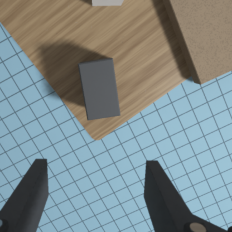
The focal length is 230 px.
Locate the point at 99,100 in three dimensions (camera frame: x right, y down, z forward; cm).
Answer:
(-1.8, -1.7, 24.5)

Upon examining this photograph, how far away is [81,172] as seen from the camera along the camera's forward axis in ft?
1.09

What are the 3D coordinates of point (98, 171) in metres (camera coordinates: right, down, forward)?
(-0.026, 0.081, 0.333)

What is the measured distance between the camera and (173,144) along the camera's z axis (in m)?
0.33

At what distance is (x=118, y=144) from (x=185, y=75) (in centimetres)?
12.8

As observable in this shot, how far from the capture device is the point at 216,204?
364 mm

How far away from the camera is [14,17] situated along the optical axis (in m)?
0.27

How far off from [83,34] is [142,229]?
29.9cm

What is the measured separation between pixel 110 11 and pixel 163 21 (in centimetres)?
6.6

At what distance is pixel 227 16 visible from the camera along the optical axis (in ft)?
0.89

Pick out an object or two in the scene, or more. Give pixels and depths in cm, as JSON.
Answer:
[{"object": "block", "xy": [99, 88], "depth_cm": 24.2}]

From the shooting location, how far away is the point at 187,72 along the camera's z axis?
0.31 metres

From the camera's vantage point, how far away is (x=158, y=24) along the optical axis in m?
0.29

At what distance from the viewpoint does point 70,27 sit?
277 millimetres

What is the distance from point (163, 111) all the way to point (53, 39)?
172mm
